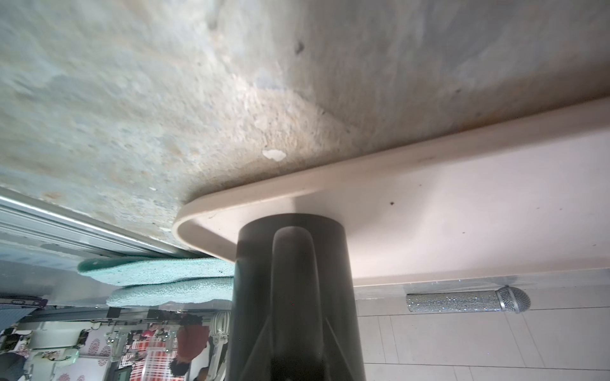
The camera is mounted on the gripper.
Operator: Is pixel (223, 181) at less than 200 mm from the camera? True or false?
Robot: true
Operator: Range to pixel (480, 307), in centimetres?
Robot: 48.0
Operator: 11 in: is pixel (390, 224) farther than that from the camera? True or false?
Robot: false
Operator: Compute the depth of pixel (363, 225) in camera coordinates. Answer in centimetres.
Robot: 14.4
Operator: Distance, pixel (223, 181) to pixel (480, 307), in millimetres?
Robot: 636
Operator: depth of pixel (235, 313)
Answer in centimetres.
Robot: 11.7
